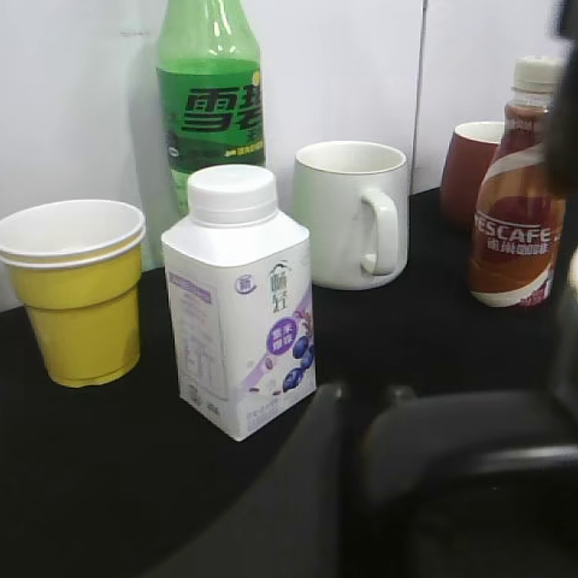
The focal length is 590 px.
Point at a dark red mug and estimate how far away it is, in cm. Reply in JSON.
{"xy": [471, 170], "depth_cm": 50.3}
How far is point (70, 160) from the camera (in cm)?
38.1
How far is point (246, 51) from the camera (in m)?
0.353
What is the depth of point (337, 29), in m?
0.491
